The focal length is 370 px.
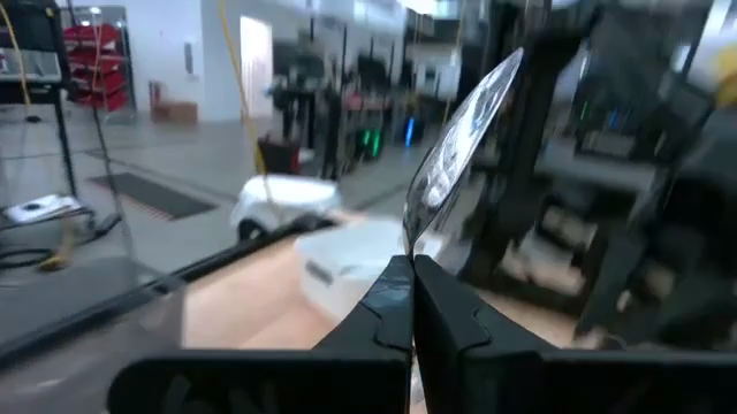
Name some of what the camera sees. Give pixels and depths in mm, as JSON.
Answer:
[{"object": "plastic bag", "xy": [463, 127], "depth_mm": 102}]

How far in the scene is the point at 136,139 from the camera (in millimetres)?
5119

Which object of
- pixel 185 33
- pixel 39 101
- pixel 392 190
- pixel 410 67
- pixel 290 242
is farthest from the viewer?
pixel 185 33

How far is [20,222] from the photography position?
2.26 m

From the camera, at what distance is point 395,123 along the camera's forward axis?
5.08 meters

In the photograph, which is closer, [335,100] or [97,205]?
[97,205]

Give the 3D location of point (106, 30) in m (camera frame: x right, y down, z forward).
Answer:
(-3.918, -2.660, 5.456)

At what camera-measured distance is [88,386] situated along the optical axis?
347 millimetres

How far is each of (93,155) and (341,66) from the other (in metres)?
2.96

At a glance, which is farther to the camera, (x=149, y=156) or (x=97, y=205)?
(x=149, y=156)

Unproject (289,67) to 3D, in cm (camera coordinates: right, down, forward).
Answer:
(-91.5, -159.9, 415.9)

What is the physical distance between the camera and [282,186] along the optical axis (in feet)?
5.97

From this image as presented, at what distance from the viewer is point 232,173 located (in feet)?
13.52

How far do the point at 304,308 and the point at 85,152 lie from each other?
4.77 m

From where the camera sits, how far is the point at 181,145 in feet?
16.54

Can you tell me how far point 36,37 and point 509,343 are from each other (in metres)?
2.87

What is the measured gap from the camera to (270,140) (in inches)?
146.13

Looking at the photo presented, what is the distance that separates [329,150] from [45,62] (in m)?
2.39
